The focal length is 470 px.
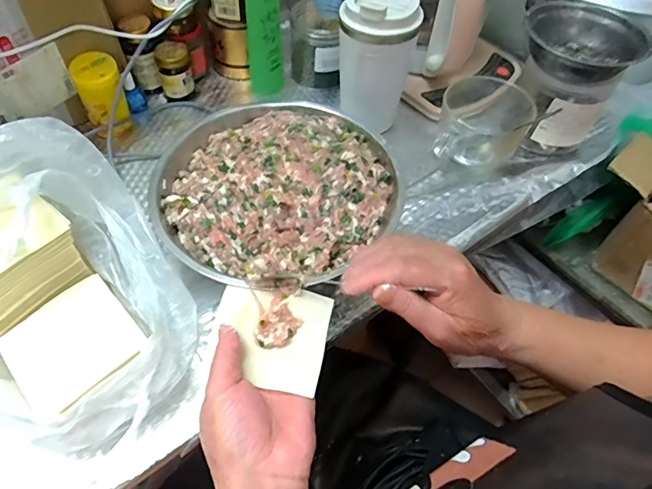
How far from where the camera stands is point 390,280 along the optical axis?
0.32m

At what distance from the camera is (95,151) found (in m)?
0.40

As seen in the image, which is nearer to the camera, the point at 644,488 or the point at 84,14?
the point at 644,488

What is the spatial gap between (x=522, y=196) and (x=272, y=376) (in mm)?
358

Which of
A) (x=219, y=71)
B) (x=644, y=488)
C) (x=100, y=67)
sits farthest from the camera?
(x=219, y=71)

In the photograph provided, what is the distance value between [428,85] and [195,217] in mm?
376

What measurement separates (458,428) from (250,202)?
0.36m

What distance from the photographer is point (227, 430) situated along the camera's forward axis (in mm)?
286

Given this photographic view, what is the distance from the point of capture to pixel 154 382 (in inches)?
13.95

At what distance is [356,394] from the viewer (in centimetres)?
62.8

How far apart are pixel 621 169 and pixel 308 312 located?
1.427ft

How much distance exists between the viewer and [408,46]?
0.51 m

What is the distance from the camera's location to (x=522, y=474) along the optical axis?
26.5cm

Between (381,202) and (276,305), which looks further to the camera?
(381,202)

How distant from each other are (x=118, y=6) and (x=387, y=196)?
0.41 meters

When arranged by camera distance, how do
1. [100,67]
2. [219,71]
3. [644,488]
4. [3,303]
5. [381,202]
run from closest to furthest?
1. [644,488]
2. [3,303]
3. [381,202]
4. [100,67]
5. [219,71]

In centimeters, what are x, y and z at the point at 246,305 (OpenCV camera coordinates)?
(-6.1, 4.7, 36.5)

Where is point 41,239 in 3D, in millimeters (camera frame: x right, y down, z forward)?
(-220, -4, 358)

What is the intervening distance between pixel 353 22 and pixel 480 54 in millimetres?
315

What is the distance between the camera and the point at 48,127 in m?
0.36

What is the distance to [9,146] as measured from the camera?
341 millimetres

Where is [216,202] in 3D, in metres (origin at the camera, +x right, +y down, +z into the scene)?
(-0.101, -0.038, 0.432)

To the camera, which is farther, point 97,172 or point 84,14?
point 84,14
